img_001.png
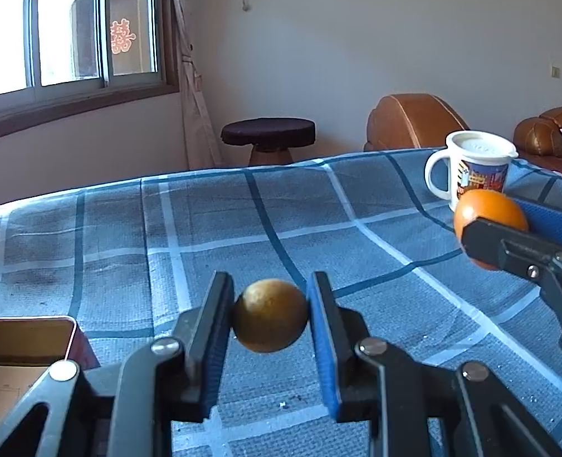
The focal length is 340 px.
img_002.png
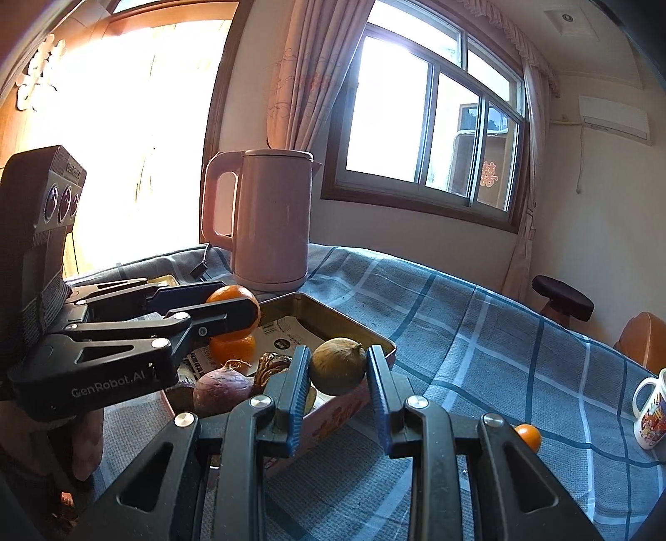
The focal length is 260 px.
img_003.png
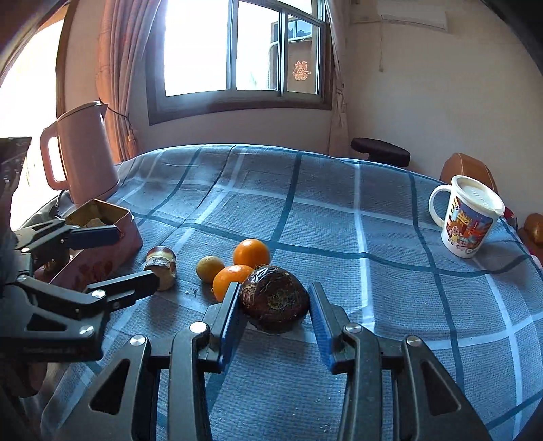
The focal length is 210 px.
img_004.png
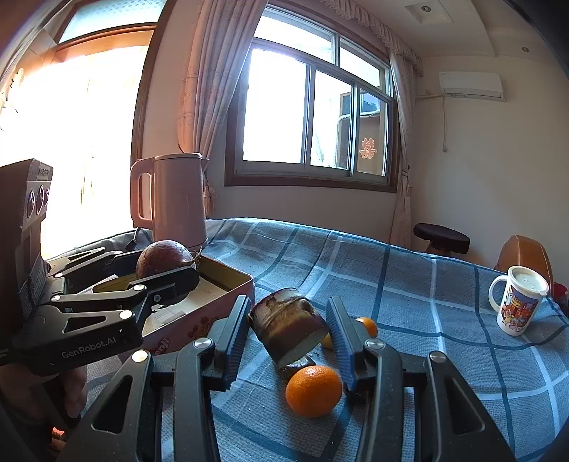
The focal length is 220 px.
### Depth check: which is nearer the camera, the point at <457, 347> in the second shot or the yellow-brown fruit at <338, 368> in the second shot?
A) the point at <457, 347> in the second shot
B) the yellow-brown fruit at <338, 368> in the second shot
B

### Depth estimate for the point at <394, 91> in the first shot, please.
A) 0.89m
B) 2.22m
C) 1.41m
B

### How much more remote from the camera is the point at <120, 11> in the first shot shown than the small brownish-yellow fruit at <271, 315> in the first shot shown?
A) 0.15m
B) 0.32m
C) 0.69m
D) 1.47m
D

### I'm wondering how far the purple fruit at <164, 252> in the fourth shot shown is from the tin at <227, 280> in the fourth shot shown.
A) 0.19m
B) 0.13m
A

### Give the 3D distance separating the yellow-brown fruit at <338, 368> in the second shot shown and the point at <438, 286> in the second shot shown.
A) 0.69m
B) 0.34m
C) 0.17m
B

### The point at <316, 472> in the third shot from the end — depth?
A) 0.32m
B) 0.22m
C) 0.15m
C

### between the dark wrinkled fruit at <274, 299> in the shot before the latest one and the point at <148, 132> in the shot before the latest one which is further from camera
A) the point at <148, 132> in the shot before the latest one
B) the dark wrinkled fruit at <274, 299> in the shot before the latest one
A

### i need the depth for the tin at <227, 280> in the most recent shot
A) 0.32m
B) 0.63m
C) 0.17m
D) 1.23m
A

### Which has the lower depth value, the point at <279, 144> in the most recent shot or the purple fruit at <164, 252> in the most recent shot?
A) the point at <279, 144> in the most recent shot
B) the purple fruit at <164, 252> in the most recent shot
B

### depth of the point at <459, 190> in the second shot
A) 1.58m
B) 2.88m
A

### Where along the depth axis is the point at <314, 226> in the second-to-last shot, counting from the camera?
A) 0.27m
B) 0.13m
A

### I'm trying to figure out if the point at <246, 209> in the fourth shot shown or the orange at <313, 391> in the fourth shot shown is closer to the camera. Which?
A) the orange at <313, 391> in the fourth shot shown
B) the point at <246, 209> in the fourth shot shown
A

